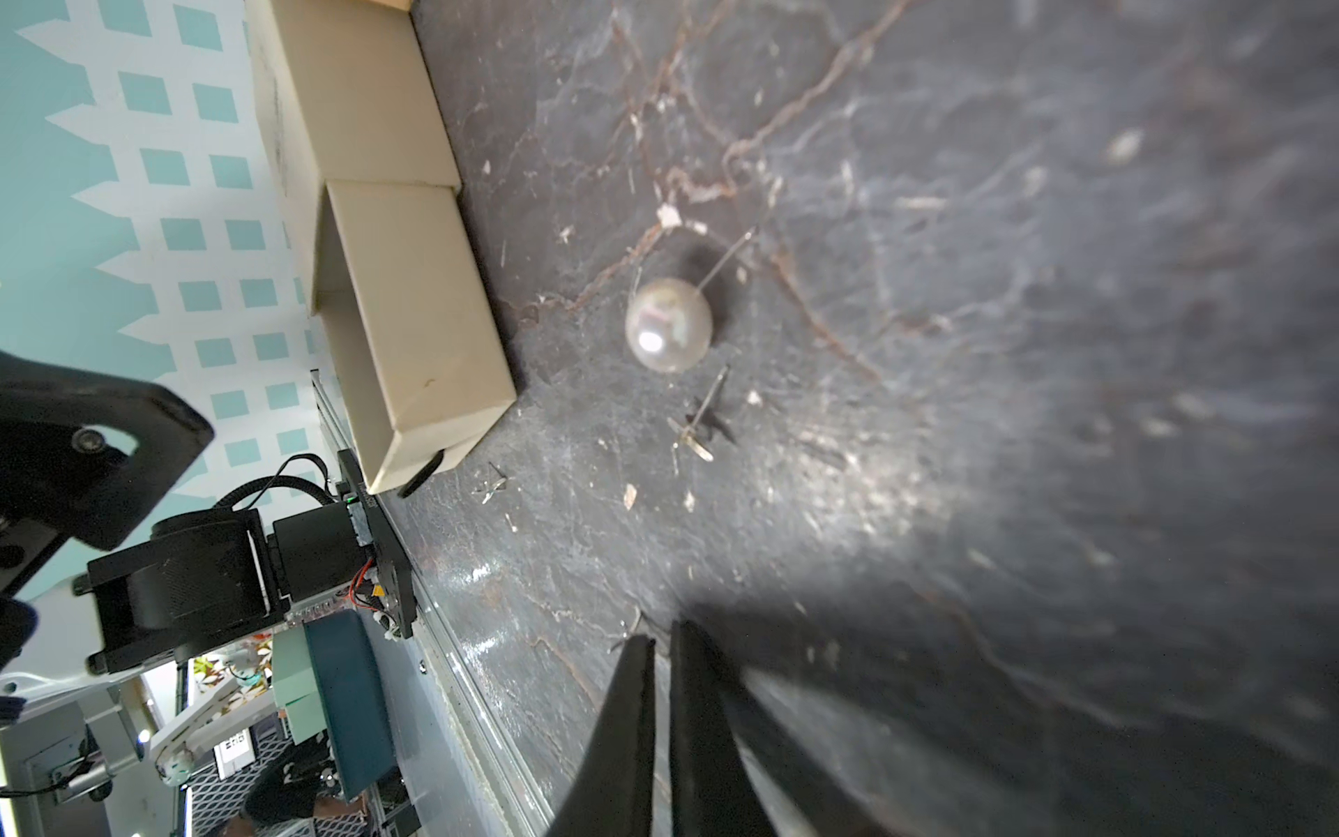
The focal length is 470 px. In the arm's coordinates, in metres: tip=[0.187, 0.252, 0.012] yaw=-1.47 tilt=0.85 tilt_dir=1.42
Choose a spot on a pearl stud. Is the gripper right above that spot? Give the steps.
Pearl stud: pixel (668, 323)
Going straight down, the gripper lands at: (683, 657)
Error right in the image ≈ 0.007 m (as if seen from straight overhead; perspective puts the point's pixel left of the landing spot)
Error up in the image ≈ 0.067 m
Image right, in the arm's axes = (cos(yaw), sin(yaw)) = (cos(-1.47), sin(-1.47)) = (0.101, -0.995)
Image up, in the arm's axes = (-sin(yaw), cos(yaw)) = (0.995, 0.101)
Move = error right · image right + error up · image up = 0.007 · (0.101, -0.995) + 0.067 · (0.995, 0.101) = (0.067, 0.000) m
Target = tip + move = (0.187, 0.252) + (0.067, 0.000) = (0.254, 0.252) m
Length of the move = √(0.067² + 0.000²) = 0.067 m
Lined up (within 0.02 m)? 0.067 ≥ 0.02, so no
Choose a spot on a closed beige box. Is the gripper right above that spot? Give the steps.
Closed beige box: pixel (407, 289)
Going straight down, the gripper lands at: (683, 657)
Error right in the image ≈ -0.078 m
Error up in the image ≈ 0.068 m
Image right, in the arm's axes = (cos(yaw), sin(yaw)) = (cos(-1.47), sin(-1.47)) = (0.101, -0.995)
Image up, in the arm's axes = (-sin(yaw), cos(yaw)) = (0.995, 0.101)
Move = error right · image right + error up · image up = -0.078 · (0.101, -0.995) + 0.068 · (0.995, 0.101) = (0.060, 0.084) m
Target = tip + move = (0.187, 0.252) + (0.060, 0.084) = (0.247, 0.336) m
Length of the move = √(0.060² + 0.084²) = 0.103 m
Lined up (within 0.02 m)? 0.103 ≥ 0.02, so no
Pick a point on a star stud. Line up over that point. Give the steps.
Star stud: pixel (694, 429)
Going straight down, the gripper lands at: (683, 657)
Error right in the image ≈ 0.004 m
Error up in the image ≈ 0.049 m
Image right, in the arm's axes = (cos(yaw), sin(yaw)) = (cos(-1.47), sin(-1.47)) = (0.101, -0.995)
Image up, in the arm's axes = (-sin(yaw), cos(yaw)) = (0.995, 0.101)
Move = error right · image right + error up · image up = 0.004 · (0.101, -0.995) + 0.049 · (0.995, 0.101) = (0.049, 0.001) m
Target = tip + move = (0.187, 0.252) + (0.049, 0.001) = (0.236, 0.253) m
Length of the move = √(0.049² + 0.001²) = 0.049 m
Lined up already (within 0.02 m)? 0.049 ≥ 0.02, so no
